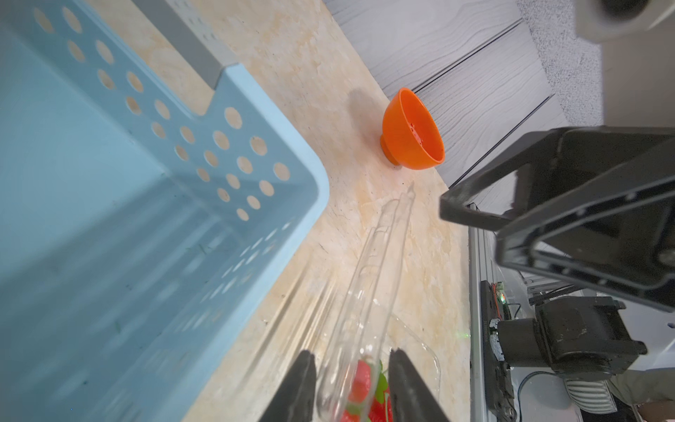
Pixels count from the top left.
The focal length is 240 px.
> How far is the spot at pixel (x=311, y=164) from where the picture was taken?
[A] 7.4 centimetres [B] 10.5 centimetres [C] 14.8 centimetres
[B] 10.5 centimetres
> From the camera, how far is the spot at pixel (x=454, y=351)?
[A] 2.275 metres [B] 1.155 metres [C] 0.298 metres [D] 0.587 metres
[C] 0.298 metres
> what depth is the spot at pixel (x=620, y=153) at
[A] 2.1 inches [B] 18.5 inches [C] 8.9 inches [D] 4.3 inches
[D] 4.3 inches
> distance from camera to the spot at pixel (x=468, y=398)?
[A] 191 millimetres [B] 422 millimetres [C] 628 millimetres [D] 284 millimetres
[D] 284 millimetres
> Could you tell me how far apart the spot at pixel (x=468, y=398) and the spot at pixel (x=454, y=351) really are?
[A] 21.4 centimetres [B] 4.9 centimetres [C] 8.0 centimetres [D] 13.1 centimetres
[B] 4.9 centimetres
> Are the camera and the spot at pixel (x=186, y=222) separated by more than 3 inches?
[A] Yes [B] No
[A] Yes
